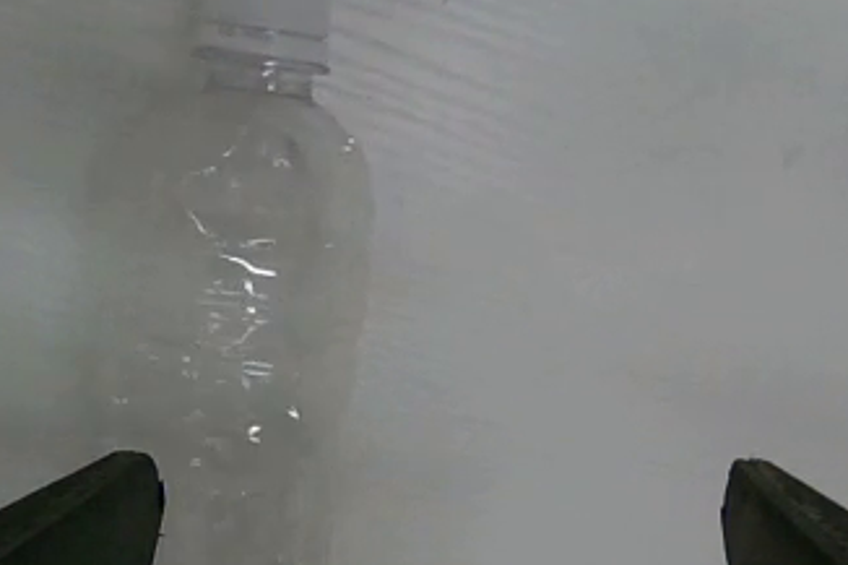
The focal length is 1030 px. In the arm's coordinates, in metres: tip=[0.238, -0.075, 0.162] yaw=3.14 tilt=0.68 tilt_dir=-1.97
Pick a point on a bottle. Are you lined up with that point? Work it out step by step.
Bottle: pixel (235, 209)
Spot straight below the gripper: (295, 282)
Error right in the image: about -0.015 m
Error up in the image: about 0.021 m
Image right, in the arm's axes = (cos(yaw), sin(yaw)) = (cos(3.14), sin(3.14)) = (-1.000, 0.002)
Image up, in the arm's axes = (-sin(yaw), cos(yaw)) = (-0.002, -1.000)
Move = error right * image right + error up * image up = -0.015 * (-1.000, 0.002) + 0.021 * (-0.002, -1.000) = (0.015, -0.021) m
Goal = tip + move = (0.238, -0.075) + (0.015, -0.021) = (0.253, -0.096) m
Distance to move = sqrt(0.015^2 + (-0.021)^2) = 0.026 m
Lined up (within 0.02 m)? 0.026 >= 0.02, so no
